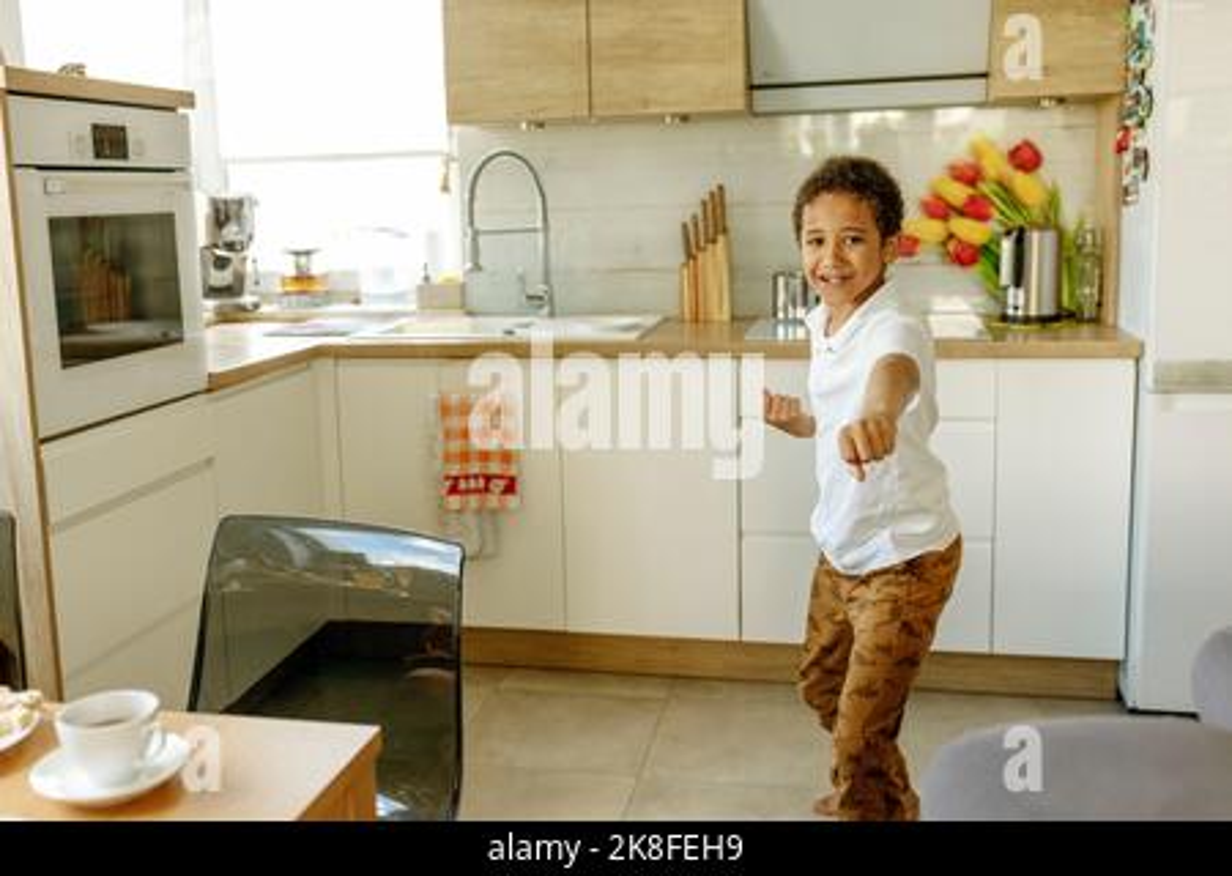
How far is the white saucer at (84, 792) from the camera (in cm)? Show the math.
Edges: (27, 780), (188, 757)
True size ~ 13.7 cm
Size in pixels = sqrt((188 - 27)**2 + (780 - 757)**2) = 163 px
Focal length ~ 1350 px
Depth = focal length * true size / size in pixels = 1350 * 13.7 / 163 = 113.5 cm
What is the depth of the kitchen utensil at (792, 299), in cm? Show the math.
Edges: (792, 270), (792, 322)
True size ~ 13.7 cm
Size in pixels = 322 - 270 = 52 px
Depth = focal length * true size / size in pixels = 1350 * 13.7 / 52 = 355.7 cm
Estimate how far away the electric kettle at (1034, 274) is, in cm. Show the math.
Edges: (1029, 226), (1029, 322)
True size ~ 23.9 cm
Size in pixels = 322 - 226 = 96 px
Depth = focal length * true size / size in pixels = 1350 * 23.9 / 96 = 336.1 cm
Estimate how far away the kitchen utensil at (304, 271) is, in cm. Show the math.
Edges: (302, 248), (301, 295)
True size ~ 14.5 cm
Size in pixels = sqrt((302 - 301)**2 + (295 - 248)**2) = 47 px
Depth = focal length * true size / size in pixels = 1350 * 14.5 / 47 = 416.5 cm
